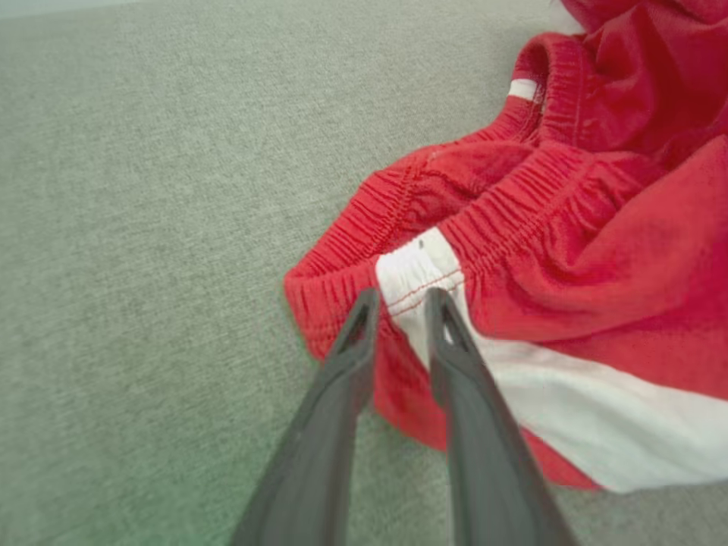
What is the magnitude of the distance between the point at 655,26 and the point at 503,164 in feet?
0.251

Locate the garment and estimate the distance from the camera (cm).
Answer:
(633, 265), 8.7 cm

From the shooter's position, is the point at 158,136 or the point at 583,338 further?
the point at 158,136

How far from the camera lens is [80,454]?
0.299 feet

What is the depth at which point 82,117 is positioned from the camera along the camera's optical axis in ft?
0.465

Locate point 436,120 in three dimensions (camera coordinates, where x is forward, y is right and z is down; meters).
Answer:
(0.168, 0.033, -0.071)

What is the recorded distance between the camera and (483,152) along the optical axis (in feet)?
0.376

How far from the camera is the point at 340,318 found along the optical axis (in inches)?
3.98

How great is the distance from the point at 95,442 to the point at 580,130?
0.584 feet

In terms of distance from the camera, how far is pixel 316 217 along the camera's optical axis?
13.1 cm

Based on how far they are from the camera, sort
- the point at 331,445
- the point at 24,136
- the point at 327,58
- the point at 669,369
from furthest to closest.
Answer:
the point at 327,58, the point at 24,136, the point at 669,369, the point at 331,445

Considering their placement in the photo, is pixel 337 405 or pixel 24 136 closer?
pixel 337 405

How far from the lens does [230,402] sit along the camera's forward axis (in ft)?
0.329

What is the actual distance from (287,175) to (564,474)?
0.127 m

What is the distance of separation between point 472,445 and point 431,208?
0.075 metres

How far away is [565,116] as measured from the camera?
132mm

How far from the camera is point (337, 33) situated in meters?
0.200

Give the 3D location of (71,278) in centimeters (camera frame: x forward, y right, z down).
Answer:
(11.1, -8.4, 0.2)
